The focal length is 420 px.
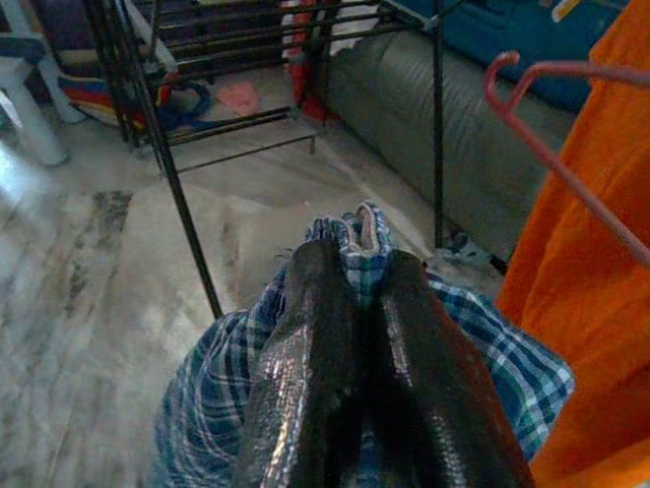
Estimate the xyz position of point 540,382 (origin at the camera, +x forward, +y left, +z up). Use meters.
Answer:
(0.112, -0.057, -0.038)

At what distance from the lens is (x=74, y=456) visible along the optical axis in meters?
0.685

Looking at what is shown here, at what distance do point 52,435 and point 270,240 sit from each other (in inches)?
22.69

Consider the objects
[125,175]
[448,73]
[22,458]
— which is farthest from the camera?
[125,175]

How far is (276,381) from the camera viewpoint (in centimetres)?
5.8

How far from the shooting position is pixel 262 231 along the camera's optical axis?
1058 millimetres

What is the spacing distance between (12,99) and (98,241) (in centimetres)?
43.0

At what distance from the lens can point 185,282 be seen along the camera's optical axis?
3.073 ft

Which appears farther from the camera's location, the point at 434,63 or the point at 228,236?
the point at 228,236

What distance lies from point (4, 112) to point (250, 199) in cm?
85.5

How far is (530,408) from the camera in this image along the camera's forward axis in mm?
112

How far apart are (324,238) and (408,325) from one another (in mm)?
32

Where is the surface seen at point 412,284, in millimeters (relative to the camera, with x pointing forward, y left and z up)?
(74, -15, -7)

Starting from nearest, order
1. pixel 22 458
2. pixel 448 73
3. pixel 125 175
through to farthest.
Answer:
pixel 22 458 → pixel 448 73 → pixel 125 175

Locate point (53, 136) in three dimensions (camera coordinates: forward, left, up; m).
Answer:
(1.123, 0.754, 0.292)

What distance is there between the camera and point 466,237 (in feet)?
3.392

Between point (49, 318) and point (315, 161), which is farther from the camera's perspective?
point (315, 161)

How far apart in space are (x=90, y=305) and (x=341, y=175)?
72.9 cm

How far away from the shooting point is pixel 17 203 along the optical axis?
1054mm

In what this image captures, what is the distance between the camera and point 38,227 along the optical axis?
100.8cm

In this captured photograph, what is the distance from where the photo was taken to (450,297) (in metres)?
0.114

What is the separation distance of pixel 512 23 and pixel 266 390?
907 millimetres
